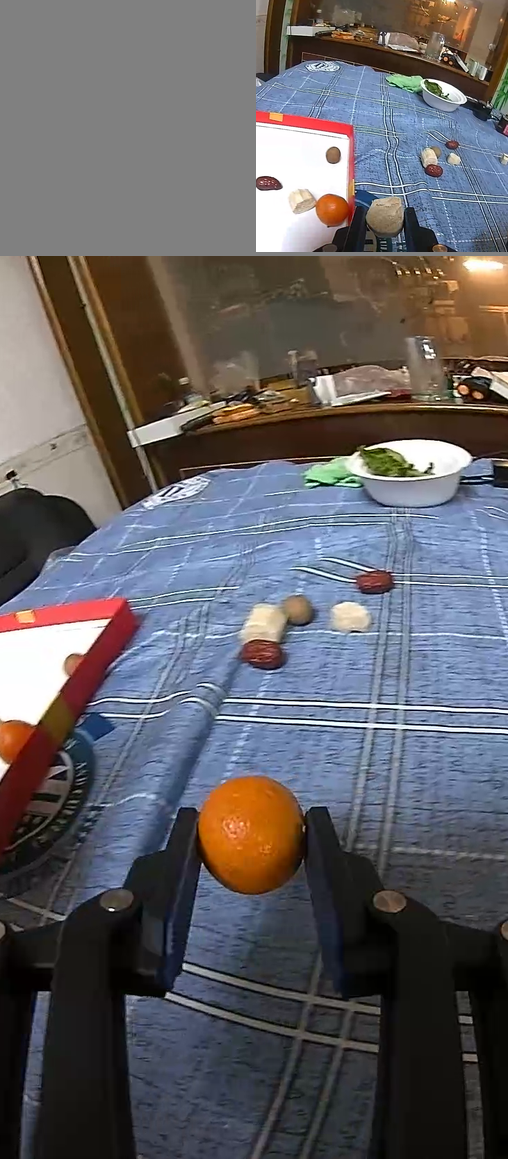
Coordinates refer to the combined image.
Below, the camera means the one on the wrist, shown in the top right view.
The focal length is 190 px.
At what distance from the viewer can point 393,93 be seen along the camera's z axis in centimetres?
54.6

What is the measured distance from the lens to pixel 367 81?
0.59 m

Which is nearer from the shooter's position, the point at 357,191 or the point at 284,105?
the point at 357,191

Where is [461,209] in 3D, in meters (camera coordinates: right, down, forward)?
(0.108, 0.109, 0.229)

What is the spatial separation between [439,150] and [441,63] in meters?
0.67

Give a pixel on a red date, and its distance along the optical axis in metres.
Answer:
(268, 183), 0.177 metres

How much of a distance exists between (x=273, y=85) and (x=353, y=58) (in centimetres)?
55.8

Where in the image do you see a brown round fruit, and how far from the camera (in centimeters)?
[333, 155], 24.4 centimeters

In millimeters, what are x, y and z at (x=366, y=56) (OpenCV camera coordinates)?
(-76, -337, 898)

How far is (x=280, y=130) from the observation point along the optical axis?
0.28m

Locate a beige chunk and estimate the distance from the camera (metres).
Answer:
[384,216], 0.102 metres

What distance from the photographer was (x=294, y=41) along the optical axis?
101.9 cm

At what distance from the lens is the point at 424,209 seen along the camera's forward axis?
0.21 meters

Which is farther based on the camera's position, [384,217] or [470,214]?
[470,214]

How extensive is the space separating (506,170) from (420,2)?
37.53 inches

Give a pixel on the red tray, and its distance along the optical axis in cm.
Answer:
(287, 118), 27.9 cm

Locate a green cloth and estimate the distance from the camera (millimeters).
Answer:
(406, 81), 627 millimeters

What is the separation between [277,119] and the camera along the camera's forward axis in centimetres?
27.5

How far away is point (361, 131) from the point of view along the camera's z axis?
1.111 feet

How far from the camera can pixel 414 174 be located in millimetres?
264

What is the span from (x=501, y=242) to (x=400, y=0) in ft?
3.74
